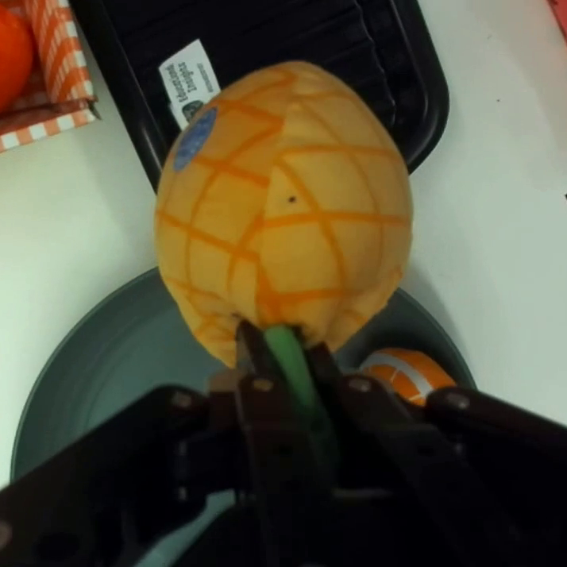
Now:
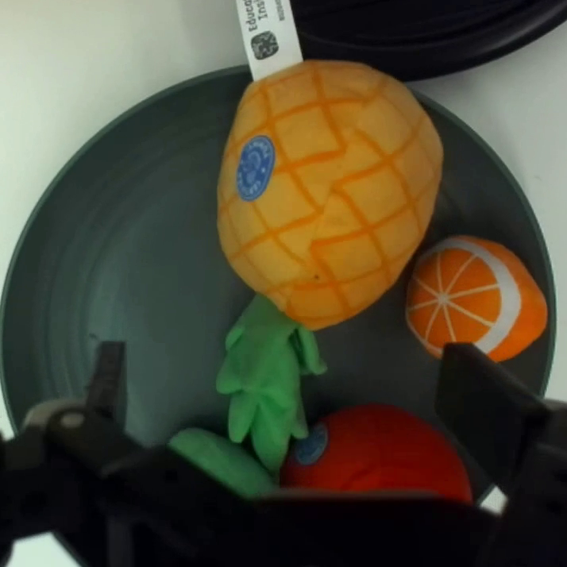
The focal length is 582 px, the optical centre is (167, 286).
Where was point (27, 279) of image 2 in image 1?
[29, 466]
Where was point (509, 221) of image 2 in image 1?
[421, 330]
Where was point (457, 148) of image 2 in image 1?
hidden
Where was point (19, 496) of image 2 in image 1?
on the gripper
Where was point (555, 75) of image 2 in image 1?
[433, 193]
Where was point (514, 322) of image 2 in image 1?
hidden
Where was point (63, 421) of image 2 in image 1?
on the gripper
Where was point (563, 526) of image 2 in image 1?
on the gripper
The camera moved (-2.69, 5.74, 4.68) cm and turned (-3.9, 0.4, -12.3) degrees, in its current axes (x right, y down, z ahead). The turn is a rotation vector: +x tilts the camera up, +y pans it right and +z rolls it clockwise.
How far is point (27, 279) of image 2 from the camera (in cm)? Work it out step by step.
Same point in image 1: (29, 466)
Lens distortion: small
Corrected for the turn = (29, 466) rotated by (3.9, -0.4, 12.3) degrees = (-3, 391)
Disparity in y = 391 − 279 = 112 px
Pixels from centre = 391 − 286 = 105 px
Depth = (focal length × move down − pixels from centre × move ahead) ÷ disparity = (582 × 5.74 − 105 × 4.68) ÷ 112 = (3340.68 − 491.4) ÷ 112 = 2849.28 ÷ 112 = 25.4 cm
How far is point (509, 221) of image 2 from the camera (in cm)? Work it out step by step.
Same point in image 1: (421, 330)
Lens distortion: small
Corrected for the turn = (421, 330) rotated by (3.9, -0.4, 12.3) degrees = (404, 343)
Disparity in y = 343 − 221 = 122 px
Pixels from centre = 343 − 286 = 57 px
Depth = (focal length × move down − pixels from centre × move ahead) ÷ disparity = (582 × 5.74 − 57 × 4.68) ÷ 122 = (3340.68 − 266.76) ÷ 122 = 3073.92 ÷ 122 = 25.2 cm
